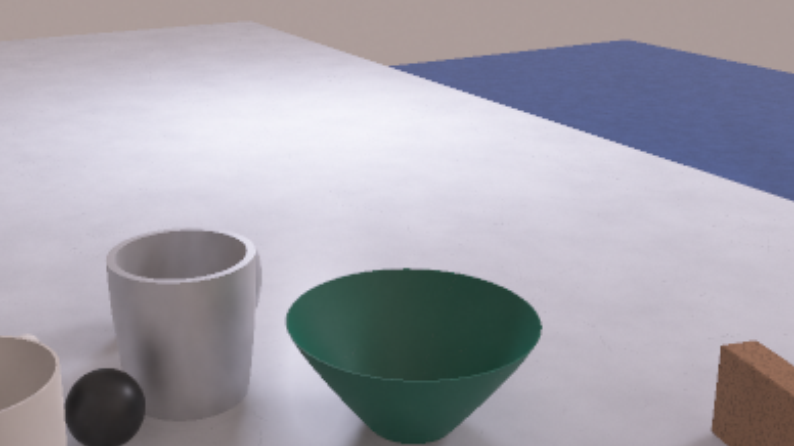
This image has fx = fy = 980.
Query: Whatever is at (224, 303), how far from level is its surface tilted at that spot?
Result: 88 degrees.
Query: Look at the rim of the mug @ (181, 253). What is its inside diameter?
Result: 7.5 cm.
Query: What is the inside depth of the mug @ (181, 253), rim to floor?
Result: 8.0 cm.
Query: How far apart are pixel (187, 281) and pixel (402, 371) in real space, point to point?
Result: 14.5 cm.
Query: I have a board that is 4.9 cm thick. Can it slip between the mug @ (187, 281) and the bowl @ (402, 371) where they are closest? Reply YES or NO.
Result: NO.
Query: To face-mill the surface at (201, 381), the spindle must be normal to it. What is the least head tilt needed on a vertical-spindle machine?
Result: 84 degrees.
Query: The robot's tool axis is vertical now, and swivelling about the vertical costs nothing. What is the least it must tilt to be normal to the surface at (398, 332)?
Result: 54 degrees.
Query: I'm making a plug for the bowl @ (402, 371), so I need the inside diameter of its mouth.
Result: 13.7 cm.
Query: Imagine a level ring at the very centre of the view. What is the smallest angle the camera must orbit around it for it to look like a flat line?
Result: 20 degrees.
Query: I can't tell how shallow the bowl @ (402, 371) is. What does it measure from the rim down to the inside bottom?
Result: 5.7 cm.
